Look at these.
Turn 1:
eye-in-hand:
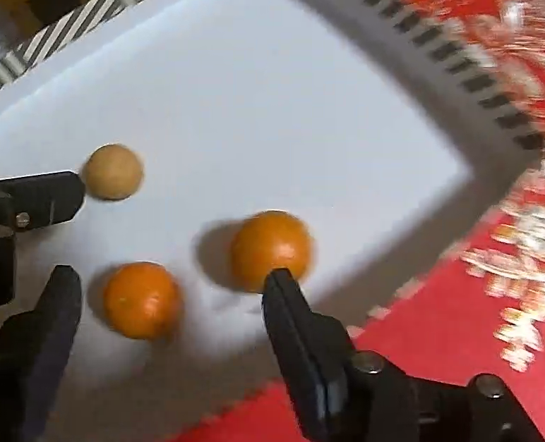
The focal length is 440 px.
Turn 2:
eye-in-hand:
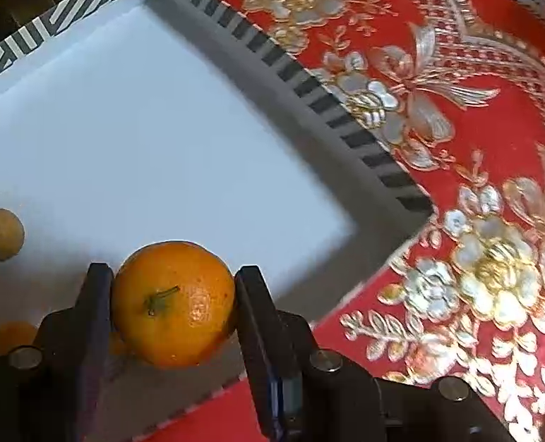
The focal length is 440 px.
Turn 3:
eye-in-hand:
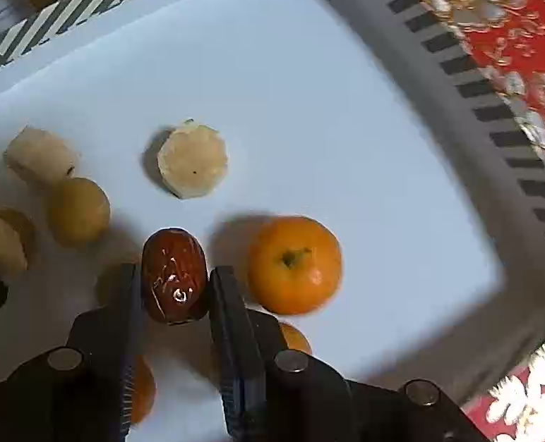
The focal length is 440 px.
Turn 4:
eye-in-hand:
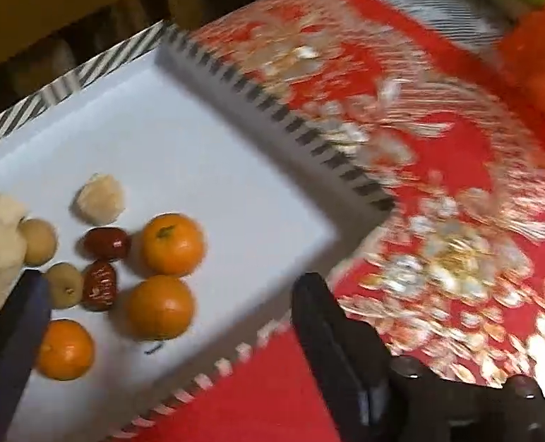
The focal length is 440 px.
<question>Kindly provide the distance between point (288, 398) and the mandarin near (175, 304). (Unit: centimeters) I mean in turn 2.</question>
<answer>Approximately 3.9 centimetres.</answer>
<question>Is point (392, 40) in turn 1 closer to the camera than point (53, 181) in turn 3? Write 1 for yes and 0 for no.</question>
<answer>0</answer>
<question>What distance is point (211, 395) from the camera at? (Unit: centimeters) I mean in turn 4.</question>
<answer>Approximately 20.3 centimetres.</answer>
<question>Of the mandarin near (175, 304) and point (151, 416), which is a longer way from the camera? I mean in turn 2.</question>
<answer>Point (151, 416).</answer>
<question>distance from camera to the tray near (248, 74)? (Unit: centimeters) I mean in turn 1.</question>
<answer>Approximately 22.4 centimetres.</answer>
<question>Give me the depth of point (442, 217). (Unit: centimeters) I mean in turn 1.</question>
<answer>Approximately 18.5 centimetres.</answer>
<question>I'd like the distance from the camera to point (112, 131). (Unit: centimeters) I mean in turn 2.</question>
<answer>Approximately 21.6 centimetres.</answer>
